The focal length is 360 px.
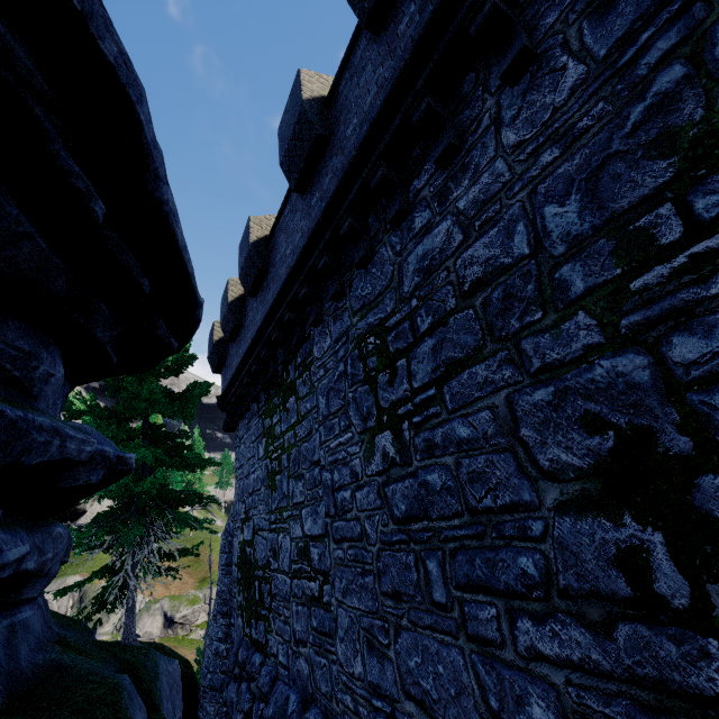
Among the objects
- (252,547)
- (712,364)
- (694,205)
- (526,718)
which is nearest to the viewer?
(712,364)

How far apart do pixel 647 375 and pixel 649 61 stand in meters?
2.22

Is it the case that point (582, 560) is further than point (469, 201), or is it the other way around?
point (469, 201)

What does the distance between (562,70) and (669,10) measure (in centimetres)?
77

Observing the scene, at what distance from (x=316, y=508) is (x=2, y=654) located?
4.31 m

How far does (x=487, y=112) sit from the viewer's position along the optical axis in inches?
152

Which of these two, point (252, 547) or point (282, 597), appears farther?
point (252, 547)

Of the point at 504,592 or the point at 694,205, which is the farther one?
the point at 504,592

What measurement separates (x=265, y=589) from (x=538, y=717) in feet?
24.7

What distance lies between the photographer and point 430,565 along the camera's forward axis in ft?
12.9

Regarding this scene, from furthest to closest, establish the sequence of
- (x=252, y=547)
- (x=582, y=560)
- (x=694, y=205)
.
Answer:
1. (x=252, y=547)
2. (x=582, y=560)
3. (x=694, y=205)

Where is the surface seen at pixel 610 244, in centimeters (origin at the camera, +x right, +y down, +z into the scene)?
(184, -85, 264)

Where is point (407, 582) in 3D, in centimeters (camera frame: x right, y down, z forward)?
(56, 262, 423)

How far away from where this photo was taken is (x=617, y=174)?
8.69 ft

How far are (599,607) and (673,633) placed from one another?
0.41 metres

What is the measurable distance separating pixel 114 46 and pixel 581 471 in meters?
4.88

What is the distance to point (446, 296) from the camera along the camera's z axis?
13.5 ft

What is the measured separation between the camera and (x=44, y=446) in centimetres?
265

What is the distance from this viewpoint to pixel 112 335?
4.59 meters

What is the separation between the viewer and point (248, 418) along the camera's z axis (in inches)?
472

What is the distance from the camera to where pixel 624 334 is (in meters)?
2.51

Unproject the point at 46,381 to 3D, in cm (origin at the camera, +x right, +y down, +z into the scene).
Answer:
(-304, 21, 349)

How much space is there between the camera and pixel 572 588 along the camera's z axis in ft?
8.64
